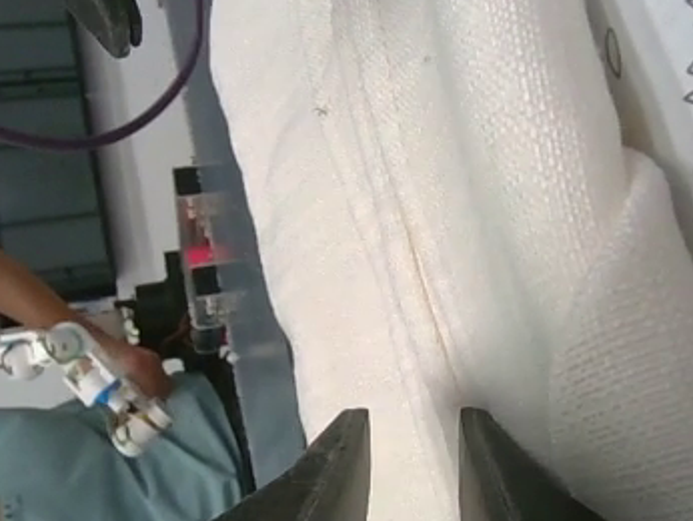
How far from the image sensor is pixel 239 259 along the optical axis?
574 millimetres

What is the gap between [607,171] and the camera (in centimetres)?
8.9

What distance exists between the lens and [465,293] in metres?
0.131

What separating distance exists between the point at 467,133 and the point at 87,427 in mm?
1048

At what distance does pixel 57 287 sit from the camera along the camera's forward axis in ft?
7.322

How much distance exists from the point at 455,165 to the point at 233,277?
534 millimetres

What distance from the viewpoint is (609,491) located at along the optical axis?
86 millimetres

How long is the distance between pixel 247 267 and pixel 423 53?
40.7 cm

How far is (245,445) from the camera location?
1001 millimetres

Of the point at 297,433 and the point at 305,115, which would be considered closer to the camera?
the point at 305,115

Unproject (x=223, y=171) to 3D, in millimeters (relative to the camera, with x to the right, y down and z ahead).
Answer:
(-87, -63, 581)

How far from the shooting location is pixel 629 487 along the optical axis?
83mm

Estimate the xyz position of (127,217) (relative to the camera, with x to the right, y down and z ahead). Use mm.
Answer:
(-631, -120, 2369)

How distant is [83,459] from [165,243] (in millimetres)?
1393

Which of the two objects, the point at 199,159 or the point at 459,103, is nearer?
the point at 459,103

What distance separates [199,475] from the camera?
1008mm

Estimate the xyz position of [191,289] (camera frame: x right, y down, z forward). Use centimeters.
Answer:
(-16.2, 3.2, 85.0)

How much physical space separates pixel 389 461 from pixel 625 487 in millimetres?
96

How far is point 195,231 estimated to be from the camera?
88.8 cm

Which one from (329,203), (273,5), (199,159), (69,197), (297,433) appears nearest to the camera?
(329,203)

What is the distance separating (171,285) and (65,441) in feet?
0.795

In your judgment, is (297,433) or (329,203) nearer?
(329,203)

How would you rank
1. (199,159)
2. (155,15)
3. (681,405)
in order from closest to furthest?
1. (681,405)
2. (199,159)
3. (155,15)
